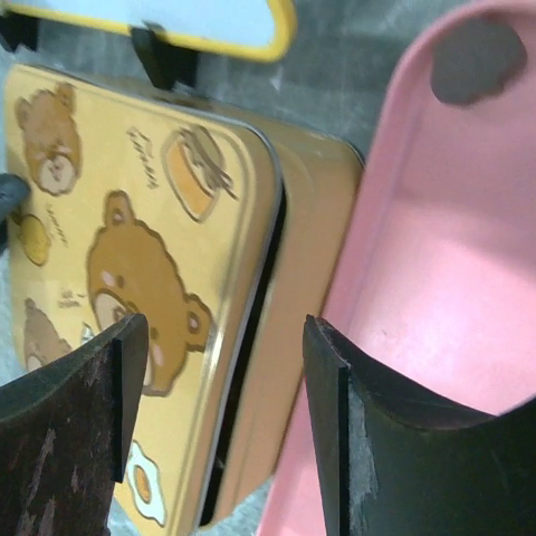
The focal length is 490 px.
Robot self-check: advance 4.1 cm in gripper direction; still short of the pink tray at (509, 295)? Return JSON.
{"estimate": false}

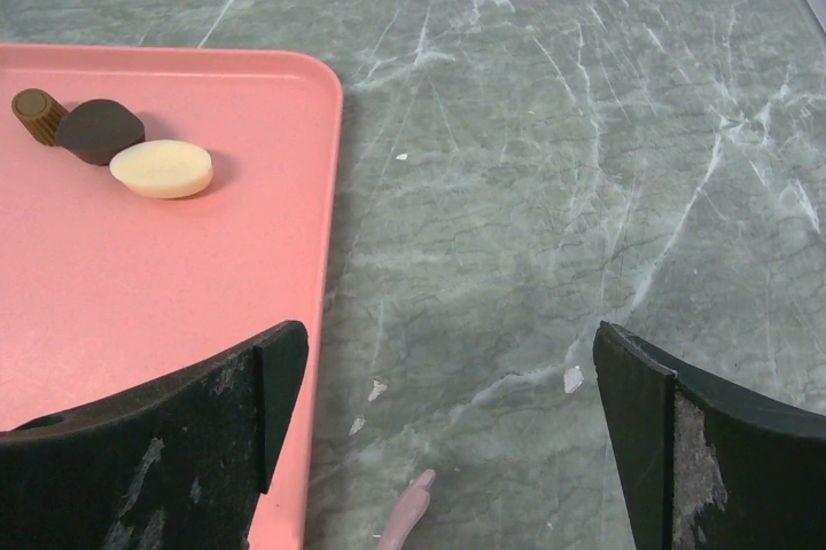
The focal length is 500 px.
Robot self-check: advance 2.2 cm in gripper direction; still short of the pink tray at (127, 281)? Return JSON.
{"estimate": true}

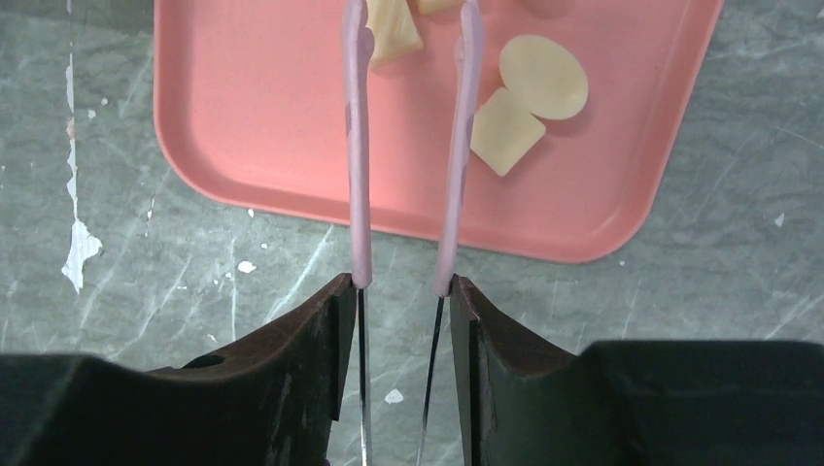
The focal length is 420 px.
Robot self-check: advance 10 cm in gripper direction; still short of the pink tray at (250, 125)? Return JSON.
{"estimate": false}

